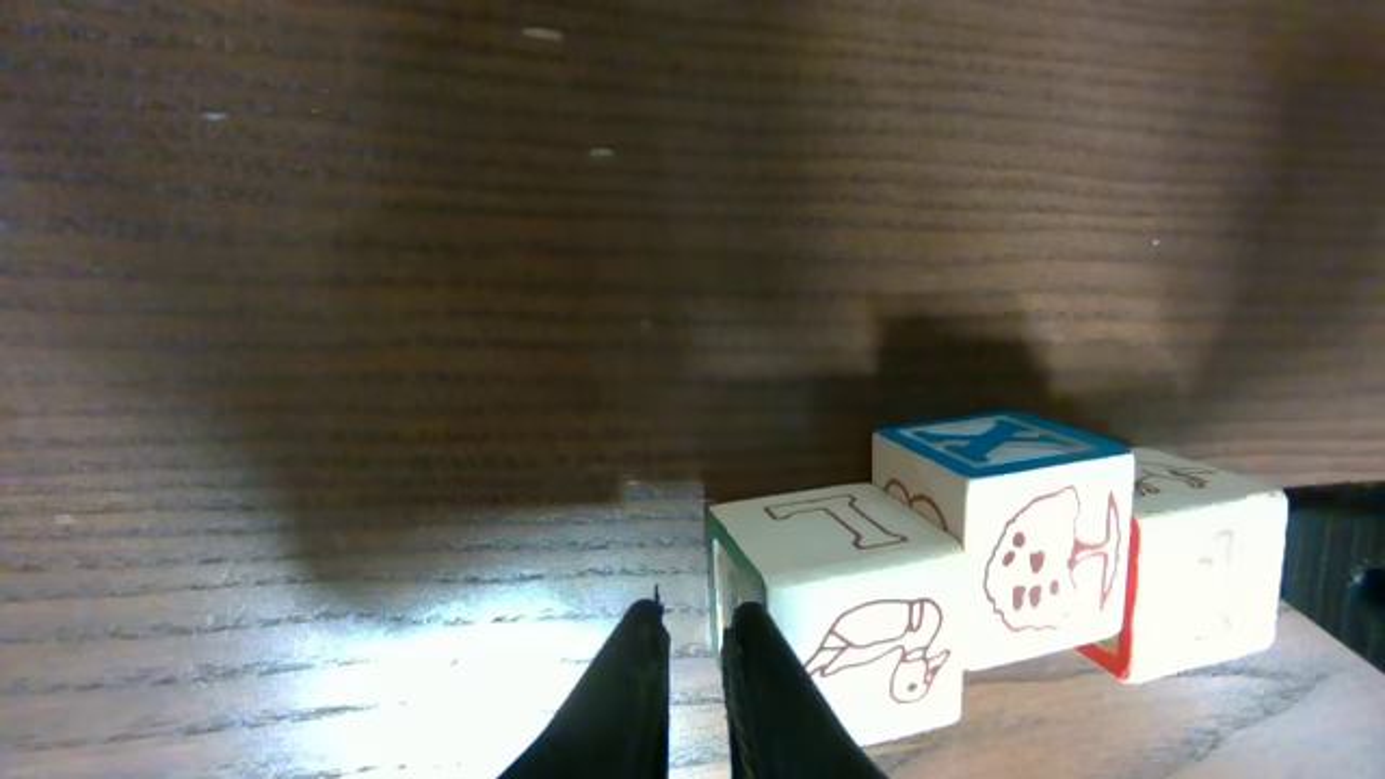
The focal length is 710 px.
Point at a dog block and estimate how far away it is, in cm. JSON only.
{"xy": [1206, 568], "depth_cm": 10.7}
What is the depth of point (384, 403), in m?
0.10
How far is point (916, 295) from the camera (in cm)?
12.2
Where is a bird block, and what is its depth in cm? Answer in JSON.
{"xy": [834, 617], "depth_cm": 9.2}
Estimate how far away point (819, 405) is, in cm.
12.1
